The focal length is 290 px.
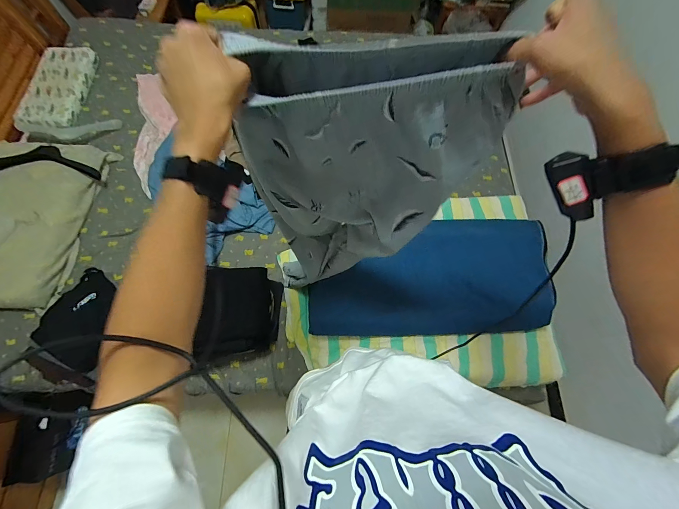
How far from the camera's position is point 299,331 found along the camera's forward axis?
1070 millimetres

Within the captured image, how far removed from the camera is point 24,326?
1.082 meters

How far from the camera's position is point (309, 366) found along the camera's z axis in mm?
1046

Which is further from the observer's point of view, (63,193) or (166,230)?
(63,193)

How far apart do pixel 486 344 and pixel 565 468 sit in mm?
797

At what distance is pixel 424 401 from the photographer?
0.356m

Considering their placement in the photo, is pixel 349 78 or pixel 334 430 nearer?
pixel 334 430

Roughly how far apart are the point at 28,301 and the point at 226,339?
755 millimetres

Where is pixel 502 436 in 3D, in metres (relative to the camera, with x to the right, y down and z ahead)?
(0.167, 0.186, 0.297)

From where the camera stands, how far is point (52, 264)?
111.2 centimetres

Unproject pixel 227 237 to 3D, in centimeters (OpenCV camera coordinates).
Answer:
(-47.8, -7.1, 123.4)

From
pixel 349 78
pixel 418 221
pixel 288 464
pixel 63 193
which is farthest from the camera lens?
pixel 63 193

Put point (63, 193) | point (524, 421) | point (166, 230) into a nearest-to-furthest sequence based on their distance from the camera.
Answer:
point (166, 230) < point (524, 421) < point (63, 193)

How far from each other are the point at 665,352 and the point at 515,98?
318 mm

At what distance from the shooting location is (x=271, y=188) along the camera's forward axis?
1.706 ft

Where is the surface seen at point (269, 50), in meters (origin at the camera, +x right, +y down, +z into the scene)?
(-0.080, -0.233, 0.331)

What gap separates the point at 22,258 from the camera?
1.087 meters

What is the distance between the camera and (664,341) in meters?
0.289

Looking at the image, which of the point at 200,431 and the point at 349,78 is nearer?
the point at 349,78

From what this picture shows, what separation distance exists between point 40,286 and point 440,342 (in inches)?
58.04

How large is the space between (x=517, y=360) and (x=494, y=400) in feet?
2.503

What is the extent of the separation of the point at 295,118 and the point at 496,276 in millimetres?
925

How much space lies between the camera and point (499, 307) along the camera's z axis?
3.305ft
